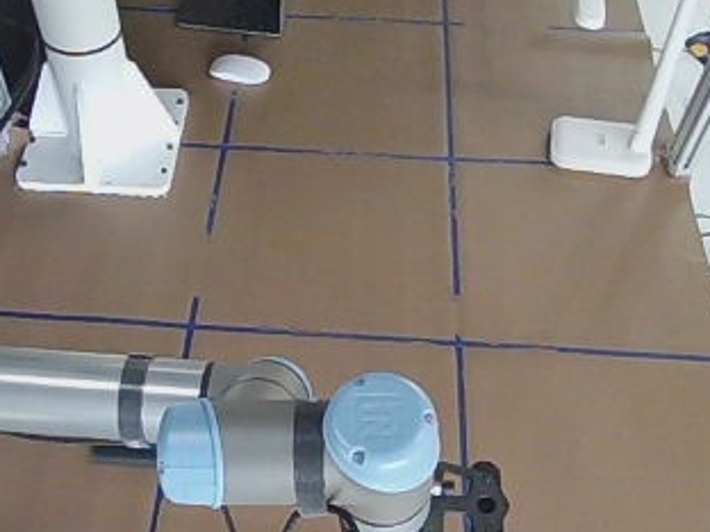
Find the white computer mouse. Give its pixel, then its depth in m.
(237, 69), 1.577 m
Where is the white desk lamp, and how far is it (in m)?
(583, 144), 1.456 m
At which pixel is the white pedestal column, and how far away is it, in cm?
(98, 123), 137.8 cm
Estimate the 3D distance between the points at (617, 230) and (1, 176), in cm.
103.9
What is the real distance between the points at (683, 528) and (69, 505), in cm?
78.8
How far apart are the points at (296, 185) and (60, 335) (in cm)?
47.6
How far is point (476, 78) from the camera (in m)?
1.597
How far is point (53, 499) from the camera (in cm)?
109.5
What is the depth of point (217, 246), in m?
1.351
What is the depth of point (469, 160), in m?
1.465
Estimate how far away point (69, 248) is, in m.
1.347
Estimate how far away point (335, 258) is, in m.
1.340
